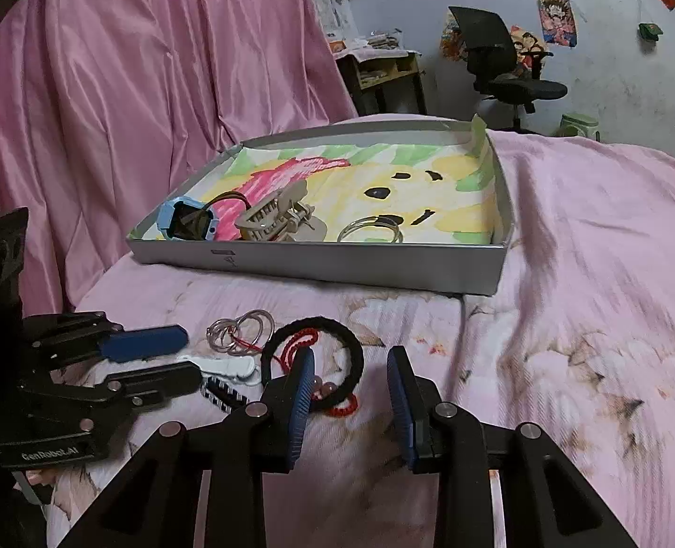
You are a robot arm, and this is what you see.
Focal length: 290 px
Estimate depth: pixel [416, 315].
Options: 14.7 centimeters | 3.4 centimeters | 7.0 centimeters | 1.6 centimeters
14.7 centimeters

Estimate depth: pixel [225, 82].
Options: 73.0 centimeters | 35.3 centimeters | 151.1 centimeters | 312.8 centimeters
73.0 centimeters

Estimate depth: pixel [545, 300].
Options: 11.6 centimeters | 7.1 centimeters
11.6 centimeters

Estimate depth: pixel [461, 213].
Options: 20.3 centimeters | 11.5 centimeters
20.3 centimeters

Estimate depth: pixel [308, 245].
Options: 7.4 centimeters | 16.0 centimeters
16.0 centimeters

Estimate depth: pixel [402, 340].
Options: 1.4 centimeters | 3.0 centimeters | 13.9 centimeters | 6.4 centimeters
13.9 centimeters

